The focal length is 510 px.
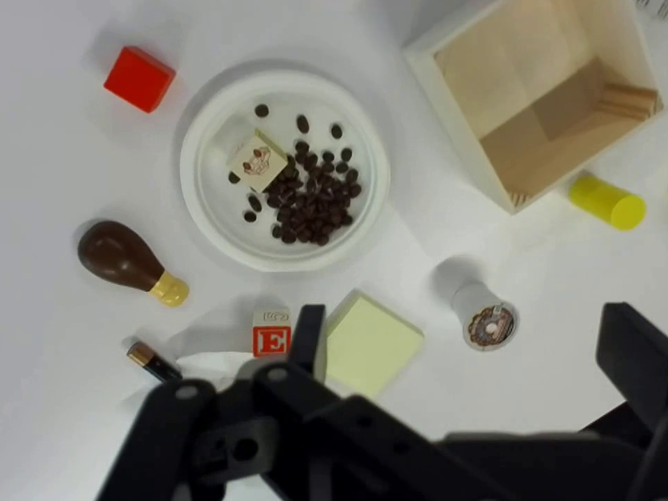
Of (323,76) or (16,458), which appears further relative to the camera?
(16,458)

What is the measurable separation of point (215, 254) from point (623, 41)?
33.0 centimetres

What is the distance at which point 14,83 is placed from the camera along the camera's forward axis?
0.342 m

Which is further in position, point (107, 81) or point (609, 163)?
point (609, 163)

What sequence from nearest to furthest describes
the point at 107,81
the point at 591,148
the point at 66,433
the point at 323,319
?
the point at 323,319, the point at 107,81, the point at 591,148, the point at 66,433

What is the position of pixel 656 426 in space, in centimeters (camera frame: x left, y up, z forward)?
(-8.2, -4.5, 12.5)

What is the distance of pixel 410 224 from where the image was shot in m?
0.415

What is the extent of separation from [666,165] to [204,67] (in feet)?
1.247

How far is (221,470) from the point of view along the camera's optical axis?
0.375 feet

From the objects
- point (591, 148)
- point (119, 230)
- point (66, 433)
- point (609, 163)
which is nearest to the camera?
point (591, 148)

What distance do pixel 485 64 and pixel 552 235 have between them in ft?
0.533

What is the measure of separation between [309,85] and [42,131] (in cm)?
18.0

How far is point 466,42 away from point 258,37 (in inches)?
5.71

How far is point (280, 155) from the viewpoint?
1.150 feet

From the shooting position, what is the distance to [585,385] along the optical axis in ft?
1.683

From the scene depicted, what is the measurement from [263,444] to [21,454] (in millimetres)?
441

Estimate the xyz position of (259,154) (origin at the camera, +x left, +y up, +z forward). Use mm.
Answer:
(49, 65, 348)

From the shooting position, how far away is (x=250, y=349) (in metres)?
0.444

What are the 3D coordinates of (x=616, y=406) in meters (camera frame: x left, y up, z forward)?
(-0.307, -0.169, 0.533)

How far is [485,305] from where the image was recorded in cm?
40.2

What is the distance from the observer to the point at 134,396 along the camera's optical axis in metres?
0.448

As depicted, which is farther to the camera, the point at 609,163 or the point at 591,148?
the point at 609,163

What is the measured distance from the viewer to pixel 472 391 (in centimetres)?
49.6
